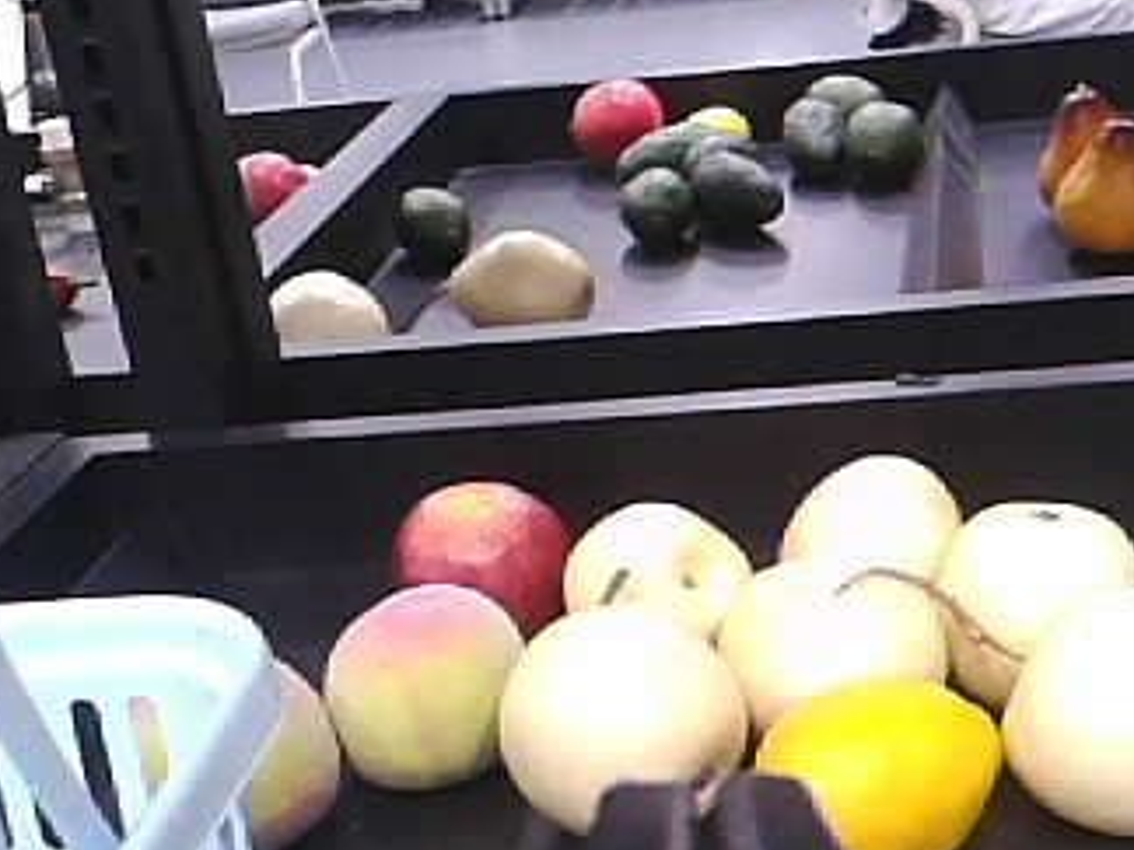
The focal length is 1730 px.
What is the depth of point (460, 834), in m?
0.621
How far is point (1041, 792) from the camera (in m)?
0.570
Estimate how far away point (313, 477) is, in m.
0.824
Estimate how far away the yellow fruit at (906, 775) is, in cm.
55.4
